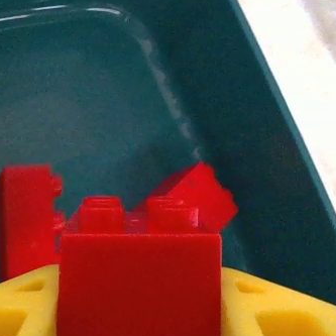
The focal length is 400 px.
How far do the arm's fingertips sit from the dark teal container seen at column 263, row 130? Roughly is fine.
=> 13 centimeters
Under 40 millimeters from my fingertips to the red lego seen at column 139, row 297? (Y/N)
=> Y
